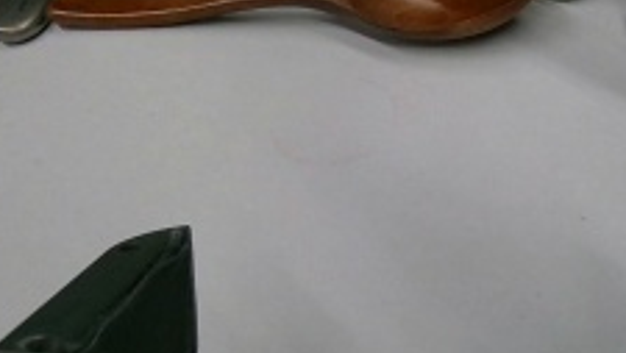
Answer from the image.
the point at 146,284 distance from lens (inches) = 3
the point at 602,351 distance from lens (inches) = 5
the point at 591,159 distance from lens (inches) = 6
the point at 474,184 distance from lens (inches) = 6
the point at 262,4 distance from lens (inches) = 9
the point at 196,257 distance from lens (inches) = 6
